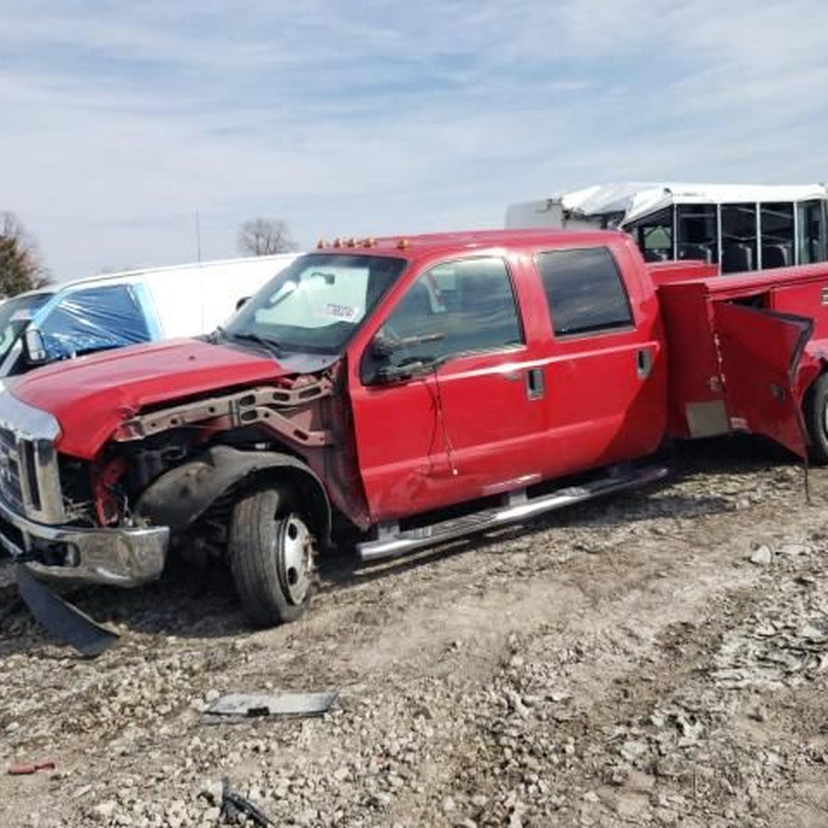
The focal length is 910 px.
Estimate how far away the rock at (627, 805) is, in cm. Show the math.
Edges: (605, 806), (649, 807)
Real size ≈ 15.5 cm
Size in the image = √((649 - 605)² + (807 - 806)²) = 44 px
Distance = focal length · real size / size in the image = 910 · 15.5 / 44 = 320.6 cm
